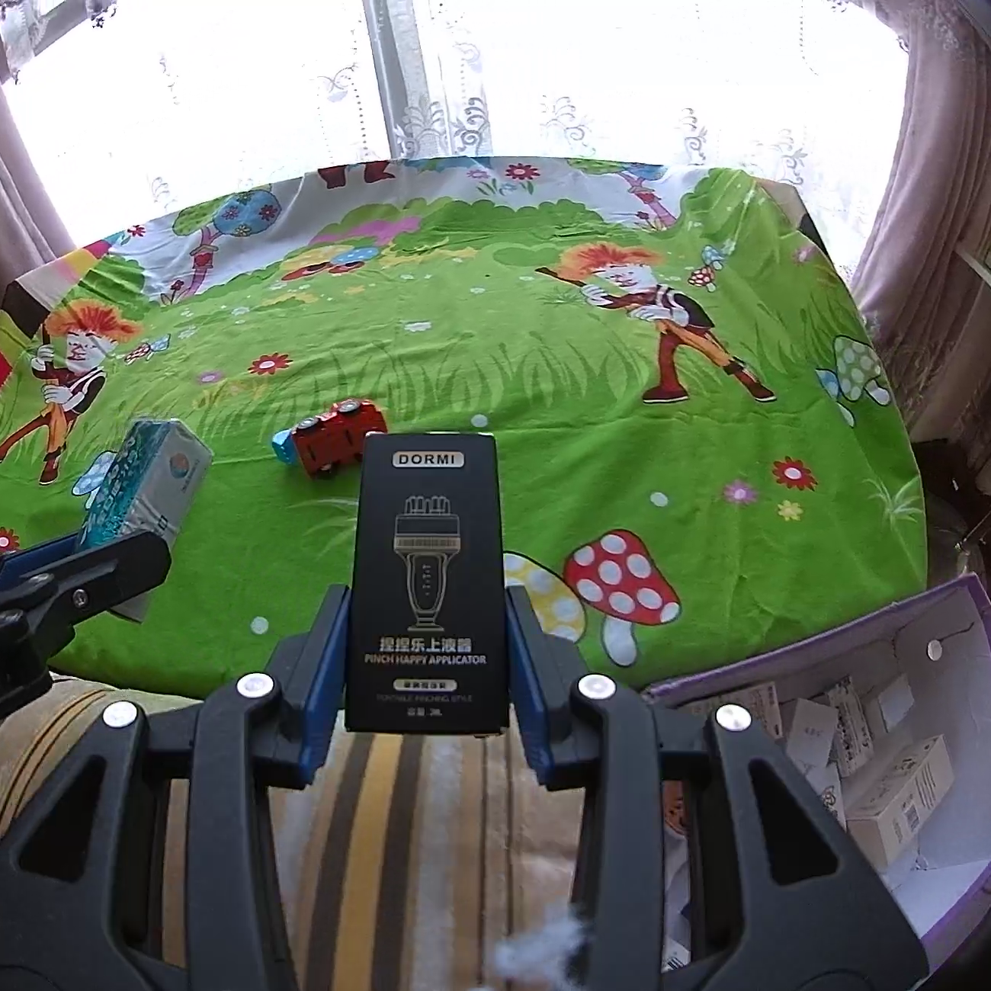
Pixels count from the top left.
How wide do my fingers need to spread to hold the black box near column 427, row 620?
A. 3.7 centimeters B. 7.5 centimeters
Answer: A
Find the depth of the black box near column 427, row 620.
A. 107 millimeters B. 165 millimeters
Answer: A
